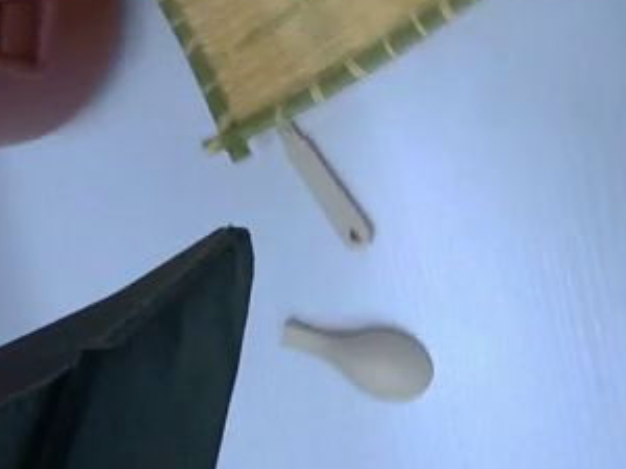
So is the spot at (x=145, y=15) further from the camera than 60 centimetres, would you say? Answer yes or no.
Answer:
no
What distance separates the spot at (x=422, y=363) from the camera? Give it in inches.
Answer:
about 15.0 inches
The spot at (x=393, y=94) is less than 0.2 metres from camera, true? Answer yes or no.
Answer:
no
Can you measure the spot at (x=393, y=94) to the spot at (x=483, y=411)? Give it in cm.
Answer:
about 14.9 centimetres
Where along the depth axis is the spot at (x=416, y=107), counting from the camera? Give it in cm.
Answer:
about 35.9 centimetres
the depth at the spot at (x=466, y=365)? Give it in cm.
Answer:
about 37.3 centimetres
